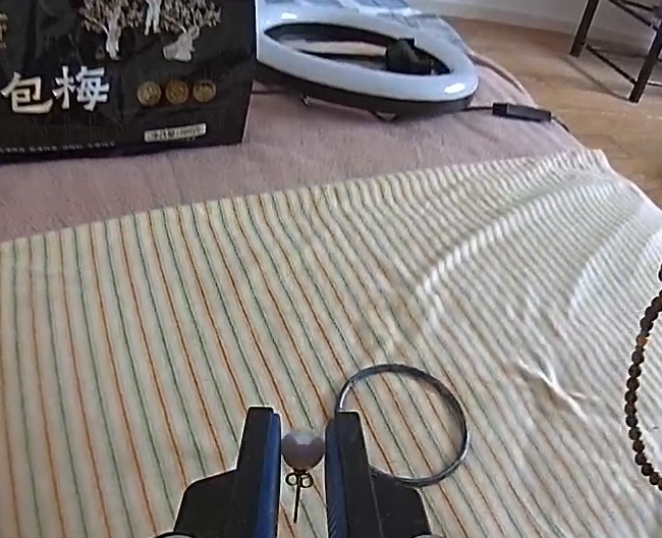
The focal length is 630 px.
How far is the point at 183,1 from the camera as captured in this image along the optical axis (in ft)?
1.314

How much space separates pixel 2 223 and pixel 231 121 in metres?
0.185

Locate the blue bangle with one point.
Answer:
(403, 428)

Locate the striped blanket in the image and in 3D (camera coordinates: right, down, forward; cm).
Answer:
[113, 362], at (-10.7, 4.6, 29.5)

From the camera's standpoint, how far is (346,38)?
68.1cm

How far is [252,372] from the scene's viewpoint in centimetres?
31.1

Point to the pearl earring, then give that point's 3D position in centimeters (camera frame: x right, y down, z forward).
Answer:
(301, 448), at (-0.6, 3.9, 13.2)

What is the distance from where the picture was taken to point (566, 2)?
2.078m

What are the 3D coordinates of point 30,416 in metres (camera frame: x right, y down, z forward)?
(-0.138, 0.068, 0.260)

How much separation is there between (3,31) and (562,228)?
1.409 ft

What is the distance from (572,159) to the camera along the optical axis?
1.829 feet

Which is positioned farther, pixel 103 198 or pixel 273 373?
pixel 103 198

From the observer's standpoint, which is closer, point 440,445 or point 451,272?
point 440,445

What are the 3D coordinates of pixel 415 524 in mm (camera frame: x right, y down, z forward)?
(12, 36, 84)

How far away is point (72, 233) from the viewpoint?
0.352 m

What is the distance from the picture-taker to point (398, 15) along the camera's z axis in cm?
84.6

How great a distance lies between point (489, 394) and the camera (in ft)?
1.084

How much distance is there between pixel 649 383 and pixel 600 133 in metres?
1.309

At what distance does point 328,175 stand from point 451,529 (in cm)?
27.9

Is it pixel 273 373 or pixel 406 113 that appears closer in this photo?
pixel 273 373
